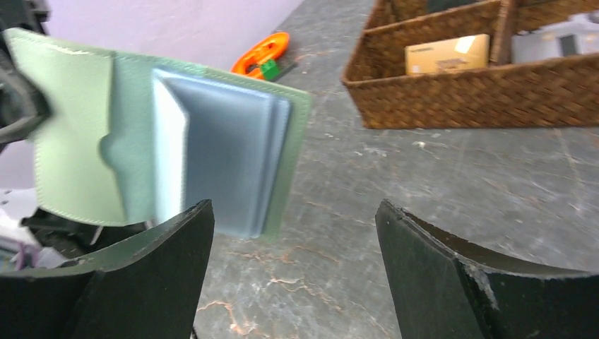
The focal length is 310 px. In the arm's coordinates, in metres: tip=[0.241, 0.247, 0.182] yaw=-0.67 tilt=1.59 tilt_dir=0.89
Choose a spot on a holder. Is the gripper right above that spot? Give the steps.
Holder: pixel (78, 127)
Spot straight below the gripper: (392, 301)
Error right in the image ≈ -0.088 m
Error up in the image ≈ 0.034 m
Image right, in the arm's axes = (cos(yaw), sin(yaw)) = (cos(-0.67), sin(-0.67)) = (0.784, -0.621)
Image up, in the arm's axes = (-sin(yaw), cos(yaw)) = (0.621, 0.784)
Move = error right × image right + error up × image up = -0.088 × (0.784, -0.621) + 0.034 × (0.621, 0.784) = (-0.048, 0.081) m
Goal = tip + move = (0.241, 0.247) + (-0.048, 0.081) = (0.193, 0.328) m
Length of the move = √((-0.048)² + 0.081²) = 0.094 m
Lined up (within 0.02 m)? 0.094 ≥ 0.02, so no
